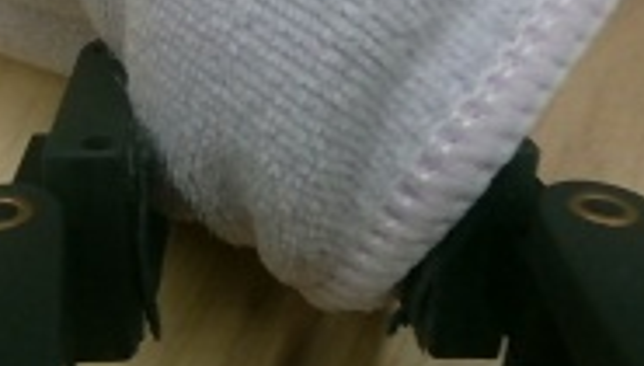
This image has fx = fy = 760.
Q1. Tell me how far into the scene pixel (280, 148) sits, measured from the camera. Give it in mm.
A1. About 83 mm

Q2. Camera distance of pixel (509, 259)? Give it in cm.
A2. About 8.6 cm

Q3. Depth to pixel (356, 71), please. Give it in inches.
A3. About 3.1 in

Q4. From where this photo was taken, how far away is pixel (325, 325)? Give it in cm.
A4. About 12.7 cm

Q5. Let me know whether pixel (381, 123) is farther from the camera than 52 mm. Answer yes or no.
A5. Yes

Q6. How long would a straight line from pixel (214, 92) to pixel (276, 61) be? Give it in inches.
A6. About 0.3 in

